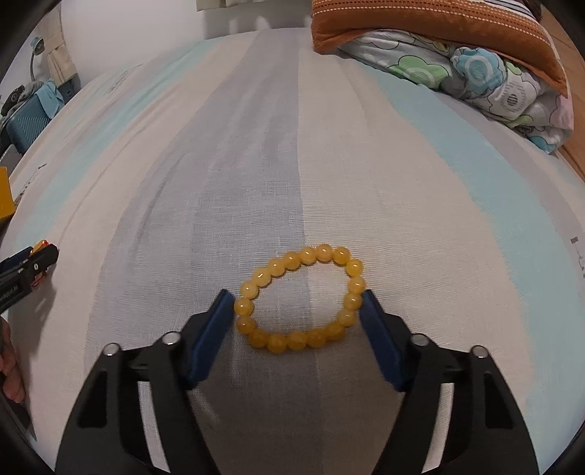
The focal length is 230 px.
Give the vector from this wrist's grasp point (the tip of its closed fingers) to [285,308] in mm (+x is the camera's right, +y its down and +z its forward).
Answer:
(-7, -5, -30)

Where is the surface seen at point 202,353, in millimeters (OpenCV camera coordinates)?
(-34, 40, 67)

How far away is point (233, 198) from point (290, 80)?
0.935ft

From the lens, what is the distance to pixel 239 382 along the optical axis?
0.08 meters

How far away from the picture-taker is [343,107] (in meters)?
0.23

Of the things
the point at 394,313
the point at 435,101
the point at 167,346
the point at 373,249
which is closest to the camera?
the point at 167,346

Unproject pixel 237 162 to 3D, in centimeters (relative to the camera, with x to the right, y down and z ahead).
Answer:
(-4.7, -5.9, 16.2)

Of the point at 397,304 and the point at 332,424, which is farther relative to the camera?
the point at 397,304

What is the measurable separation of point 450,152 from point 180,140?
0.28 m

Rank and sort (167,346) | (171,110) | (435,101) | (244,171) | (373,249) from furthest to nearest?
1. (435,101)
2. (171,110)
3. (244,171)
4. (373,249)
5. (167,346)

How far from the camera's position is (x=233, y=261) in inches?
4.44

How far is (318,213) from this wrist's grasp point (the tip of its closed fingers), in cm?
5.2

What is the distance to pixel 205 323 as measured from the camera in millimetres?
78

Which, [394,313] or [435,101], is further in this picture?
[435,101]

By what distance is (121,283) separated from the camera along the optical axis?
100 millimetres

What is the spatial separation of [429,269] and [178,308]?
134 mm

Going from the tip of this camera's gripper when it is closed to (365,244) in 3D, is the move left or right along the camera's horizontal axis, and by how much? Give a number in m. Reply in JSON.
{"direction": "right", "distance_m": 0.036}

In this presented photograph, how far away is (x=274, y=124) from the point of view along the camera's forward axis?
0.20 meters

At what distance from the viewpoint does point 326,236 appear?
12.2 cm

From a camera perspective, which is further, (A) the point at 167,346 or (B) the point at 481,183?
(B) the point at 481,183

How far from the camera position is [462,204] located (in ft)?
0.46

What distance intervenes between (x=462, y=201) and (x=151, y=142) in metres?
0.30

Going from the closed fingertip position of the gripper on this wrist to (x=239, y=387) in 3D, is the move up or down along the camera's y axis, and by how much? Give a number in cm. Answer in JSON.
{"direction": "down", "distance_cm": 2.8}

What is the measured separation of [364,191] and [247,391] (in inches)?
5.30

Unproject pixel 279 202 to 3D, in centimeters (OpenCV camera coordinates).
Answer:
(-1.1, -2.2, 13.7)

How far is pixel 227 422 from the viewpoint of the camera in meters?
0.07

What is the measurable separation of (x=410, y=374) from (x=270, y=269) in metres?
0.08
